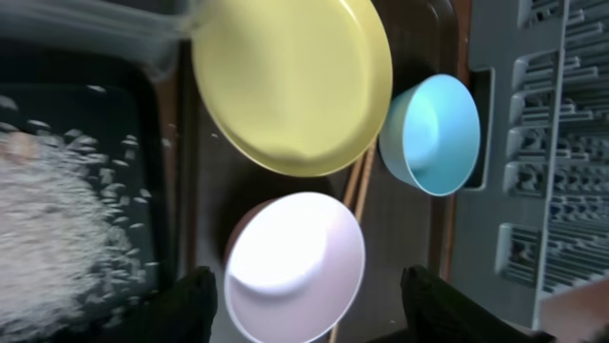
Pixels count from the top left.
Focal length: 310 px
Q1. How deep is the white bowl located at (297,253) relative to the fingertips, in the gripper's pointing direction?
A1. about 14.8 cm

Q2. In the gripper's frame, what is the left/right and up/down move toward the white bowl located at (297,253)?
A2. left 0.8 cm and down 11.7 cm

